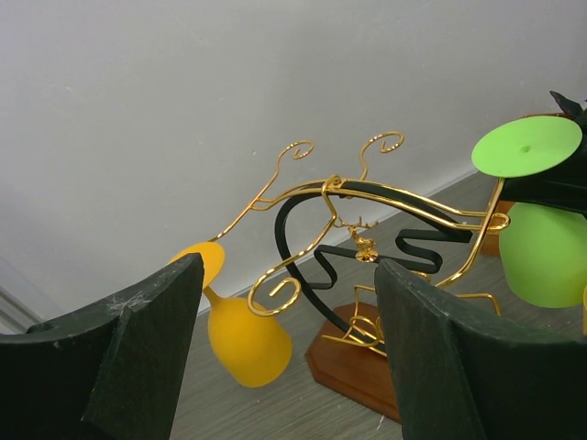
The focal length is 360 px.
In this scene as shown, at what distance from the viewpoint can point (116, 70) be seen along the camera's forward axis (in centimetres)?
49.1

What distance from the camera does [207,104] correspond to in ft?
1.783

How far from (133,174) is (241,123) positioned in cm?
18.9

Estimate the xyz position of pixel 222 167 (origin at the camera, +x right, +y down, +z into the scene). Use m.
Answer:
(-0.118, -0.090, 0.598)

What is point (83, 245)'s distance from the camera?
596 mm

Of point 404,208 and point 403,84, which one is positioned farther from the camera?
point 403,84

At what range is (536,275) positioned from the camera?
328 mm

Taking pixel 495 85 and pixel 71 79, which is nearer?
pixel 71 79

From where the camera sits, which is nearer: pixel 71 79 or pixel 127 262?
pixel 71 79

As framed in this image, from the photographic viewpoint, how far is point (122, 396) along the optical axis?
0.079 meters

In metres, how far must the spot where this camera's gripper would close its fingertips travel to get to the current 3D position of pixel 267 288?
0.548

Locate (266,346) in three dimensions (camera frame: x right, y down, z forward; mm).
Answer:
(-29, 132, 379)

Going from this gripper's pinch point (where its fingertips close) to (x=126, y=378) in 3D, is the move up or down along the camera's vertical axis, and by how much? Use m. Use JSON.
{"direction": "down", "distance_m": 0.018}

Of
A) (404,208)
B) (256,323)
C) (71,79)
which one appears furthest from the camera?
(71,79)

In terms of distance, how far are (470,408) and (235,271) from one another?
653 mm

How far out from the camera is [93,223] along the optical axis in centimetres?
58.3

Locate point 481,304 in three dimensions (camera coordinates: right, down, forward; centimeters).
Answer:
(25.8, 11.5, 49.2)

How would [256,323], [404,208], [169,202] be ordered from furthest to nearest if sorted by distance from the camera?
[169,202]
[256,323]
[404,208]

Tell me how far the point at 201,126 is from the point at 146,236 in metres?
0.213

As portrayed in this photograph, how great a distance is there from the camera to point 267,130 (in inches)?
23.14

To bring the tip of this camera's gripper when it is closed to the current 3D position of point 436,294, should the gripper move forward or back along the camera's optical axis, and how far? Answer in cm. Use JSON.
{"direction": "back", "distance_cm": 5.0}

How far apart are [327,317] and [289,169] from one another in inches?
10.54

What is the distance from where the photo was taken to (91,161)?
538 millimetres

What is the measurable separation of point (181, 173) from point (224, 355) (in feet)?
1.056

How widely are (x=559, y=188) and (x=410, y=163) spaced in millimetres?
416

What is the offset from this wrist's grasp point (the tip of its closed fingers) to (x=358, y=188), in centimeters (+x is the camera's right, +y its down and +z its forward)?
(5.6, -4.5, 15.3)

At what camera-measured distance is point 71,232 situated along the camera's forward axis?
0.581 meters
